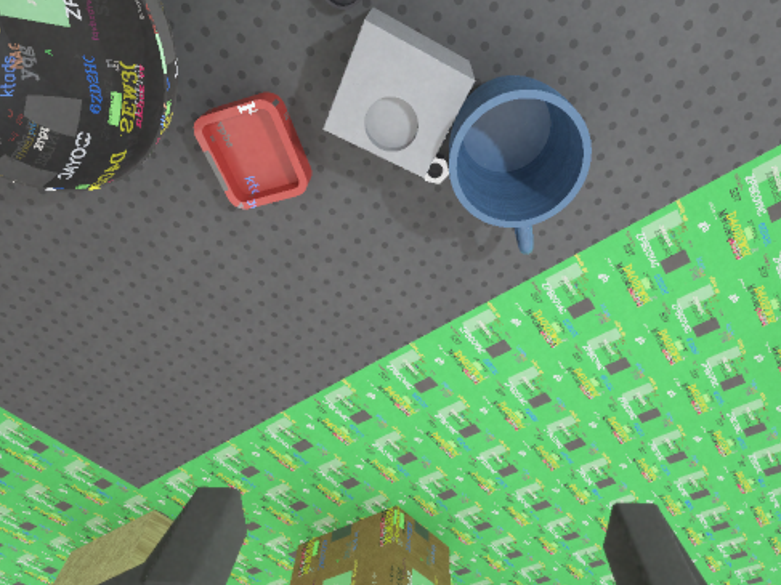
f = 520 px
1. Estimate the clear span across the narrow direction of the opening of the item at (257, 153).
around 53 millimetres
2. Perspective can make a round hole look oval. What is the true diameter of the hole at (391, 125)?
around 34 millimetres
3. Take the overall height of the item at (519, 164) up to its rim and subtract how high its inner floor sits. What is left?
around 69 millimetres
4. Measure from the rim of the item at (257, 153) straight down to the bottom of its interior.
around 14 millimetres
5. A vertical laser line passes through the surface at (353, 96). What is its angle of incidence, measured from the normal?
around 0°
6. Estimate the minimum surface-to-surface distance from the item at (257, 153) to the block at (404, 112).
around 36 millimetres
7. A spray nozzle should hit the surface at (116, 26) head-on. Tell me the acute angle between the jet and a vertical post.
around 0°
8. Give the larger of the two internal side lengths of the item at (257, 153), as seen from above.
around 60 millimetres
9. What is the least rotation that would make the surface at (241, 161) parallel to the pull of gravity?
around 90°
